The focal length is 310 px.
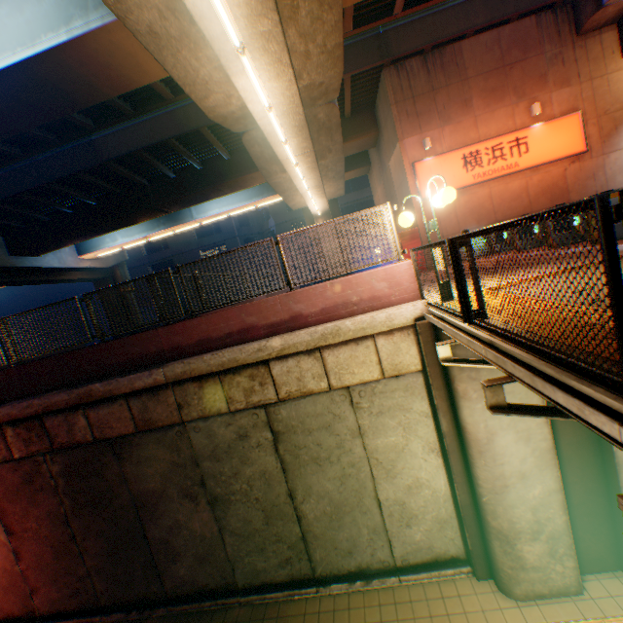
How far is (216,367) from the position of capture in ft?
22.8

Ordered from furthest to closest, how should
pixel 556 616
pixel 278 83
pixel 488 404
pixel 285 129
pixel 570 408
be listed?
pixel 285 129 → pixel 278 83 → pixel 556 616 → pixel 488 404 → pixel 570 408

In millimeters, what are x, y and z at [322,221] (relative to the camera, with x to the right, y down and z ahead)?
(983, -7904, 27344)

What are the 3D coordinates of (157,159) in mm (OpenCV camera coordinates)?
(-8196, -8092, 16547)

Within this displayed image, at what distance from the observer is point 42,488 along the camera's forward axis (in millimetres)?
8180

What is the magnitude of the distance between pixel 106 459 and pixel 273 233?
36.0m

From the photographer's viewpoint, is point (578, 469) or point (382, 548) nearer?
point (578, 469)

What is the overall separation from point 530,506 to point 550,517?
0.43 meters

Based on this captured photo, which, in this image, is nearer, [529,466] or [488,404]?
[488,404]

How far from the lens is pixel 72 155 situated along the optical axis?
15289 millimetres

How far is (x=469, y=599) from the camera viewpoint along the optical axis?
21.5ft

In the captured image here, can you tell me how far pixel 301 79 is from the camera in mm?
9203

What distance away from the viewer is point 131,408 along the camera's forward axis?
24.7 feet

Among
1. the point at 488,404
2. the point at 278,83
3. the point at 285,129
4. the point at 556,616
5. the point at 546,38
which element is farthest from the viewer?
the point at 546,38

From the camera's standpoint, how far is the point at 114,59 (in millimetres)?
7816

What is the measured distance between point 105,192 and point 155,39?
14988 mm

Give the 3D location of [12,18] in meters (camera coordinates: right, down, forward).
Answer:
(-6.78, -6.62, 7.05)

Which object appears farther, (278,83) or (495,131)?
(495,131)

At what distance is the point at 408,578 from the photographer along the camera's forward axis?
724cm

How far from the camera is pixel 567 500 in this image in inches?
247

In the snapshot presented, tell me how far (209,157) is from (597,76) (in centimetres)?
1800

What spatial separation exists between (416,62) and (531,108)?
5070 mm

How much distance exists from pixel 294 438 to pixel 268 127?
947 cm
